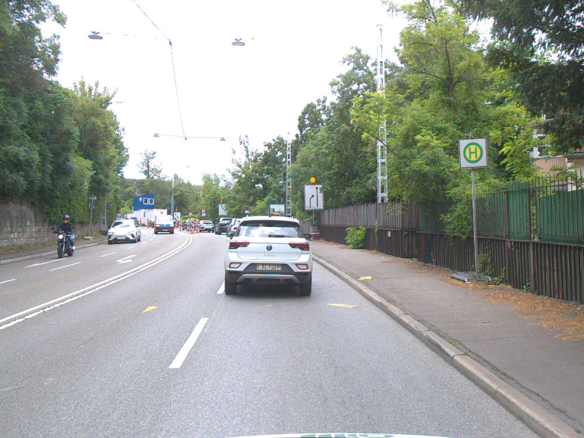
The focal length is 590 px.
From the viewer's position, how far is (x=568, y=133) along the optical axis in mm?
7838

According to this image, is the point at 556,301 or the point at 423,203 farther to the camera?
the point at 423,203

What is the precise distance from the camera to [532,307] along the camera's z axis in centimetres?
888

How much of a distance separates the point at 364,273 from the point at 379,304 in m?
4.55

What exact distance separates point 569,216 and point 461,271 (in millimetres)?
5346

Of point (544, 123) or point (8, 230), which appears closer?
point (544, 123)

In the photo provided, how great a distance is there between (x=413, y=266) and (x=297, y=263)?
6653mm

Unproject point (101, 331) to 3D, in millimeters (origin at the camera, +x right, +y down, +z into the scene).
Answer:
(-2592, 1464, 8139)

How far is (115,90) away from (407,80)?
33.6 meters

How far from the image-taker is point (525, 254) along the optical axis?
10.9m

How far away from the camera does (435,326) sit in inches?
314

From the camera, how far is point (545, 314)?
329 inches

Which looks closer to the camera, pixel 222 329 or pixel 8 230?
pixel 222 329

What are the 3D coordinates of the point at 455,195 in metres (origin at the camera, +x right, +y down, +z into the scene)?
(4.07, -0.57, 14.49)

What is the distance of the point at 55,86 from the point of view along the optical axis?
101 feet

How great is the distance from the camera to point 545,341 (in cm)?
663

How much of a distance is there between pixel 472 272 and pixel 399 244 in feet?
27.6

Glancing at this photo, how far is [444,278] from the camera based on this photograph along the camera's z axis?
1333 cm

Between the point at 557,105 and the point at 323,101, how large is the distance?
2925 cm

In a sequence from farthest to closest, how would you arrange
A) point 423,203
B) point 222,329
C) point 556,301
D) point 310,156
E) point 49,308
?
point 310,156 → point 423,203 → point 49,308 → point 556,301 → point 222,329

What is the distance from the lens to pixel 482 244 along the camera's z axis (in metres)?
13.1

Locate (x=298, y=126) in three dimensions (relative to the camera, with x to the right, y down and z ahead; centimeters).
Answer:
(81, -1120, 7465)

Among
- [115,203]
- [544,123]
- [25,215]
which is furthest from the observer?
[115,203]
